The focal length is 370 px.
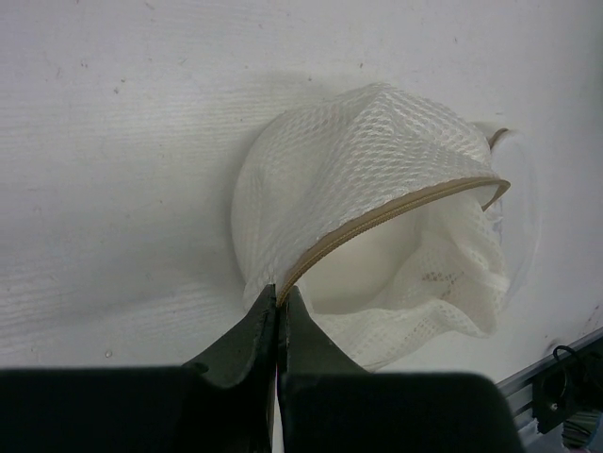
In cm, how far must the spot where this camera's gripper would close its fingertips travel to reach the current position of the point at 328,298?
11.6

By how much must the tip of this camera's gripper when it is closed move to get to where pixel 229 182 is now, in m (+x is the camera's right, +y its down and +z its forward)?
(-0.040, -0.053, 0.078)

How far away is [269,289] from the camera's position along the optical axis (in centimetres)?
13.6

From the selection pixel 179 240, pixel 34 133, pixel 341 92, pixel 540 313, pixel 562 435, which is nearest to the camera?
pixel 34 133

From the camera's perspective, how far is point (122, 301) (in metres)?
0.204

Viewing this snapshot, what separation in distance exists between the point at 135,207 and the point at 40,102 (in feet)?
0.217

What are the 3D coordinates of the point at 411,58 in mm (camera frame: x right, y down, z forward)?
(80, -132, 282)

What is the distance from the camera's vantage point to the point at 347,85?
0.845 feet

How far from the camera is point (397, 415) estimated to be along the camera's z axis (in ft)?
0.103

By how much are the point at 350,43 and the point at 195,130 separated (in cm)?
12.7

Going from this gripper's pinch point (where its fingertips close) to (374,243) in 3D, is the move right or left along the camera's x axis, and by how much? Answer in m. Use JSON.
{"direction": "right", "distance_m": 0.055}

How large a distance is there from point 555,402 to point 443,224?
361 millimetres

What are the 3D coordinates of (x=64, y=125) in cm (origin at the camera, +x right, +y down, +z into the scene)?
(-12.3, -5.2, 18.4)

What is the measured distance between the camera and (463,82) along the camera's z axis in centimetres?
31.1

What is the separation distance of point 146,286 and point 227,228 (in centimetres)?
5.7

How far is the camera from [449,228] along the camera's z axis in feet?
0.705

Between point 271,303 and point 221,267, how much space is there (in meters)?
0.117

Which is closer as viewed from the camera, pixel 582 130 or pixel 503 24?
pixel 503 24

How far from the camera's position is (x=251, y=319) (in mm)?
105

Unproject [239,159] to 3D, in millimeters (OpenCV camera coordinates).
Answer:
(-42, -44, 227)

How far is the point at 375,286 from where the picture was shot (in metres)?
0.264

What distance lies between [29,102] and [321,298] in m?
0.200

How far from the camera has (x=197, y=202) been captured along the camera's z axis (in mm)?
218

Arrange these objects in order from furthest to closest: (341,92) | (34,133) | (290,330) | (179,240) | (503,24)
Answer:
(503,24) > (341,92) > (179,240) > (34,133) > (290,330)

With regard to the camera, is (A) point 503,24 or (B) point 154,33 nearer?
(B) point 154,33

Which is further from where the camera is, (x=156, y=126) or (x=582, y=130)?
(x=582, y=130)

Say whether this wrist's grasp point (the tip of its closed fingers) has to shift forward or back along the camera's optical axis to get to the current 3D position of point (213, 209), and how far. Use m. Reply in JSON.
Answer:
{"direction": "forward", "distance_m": 0.075}
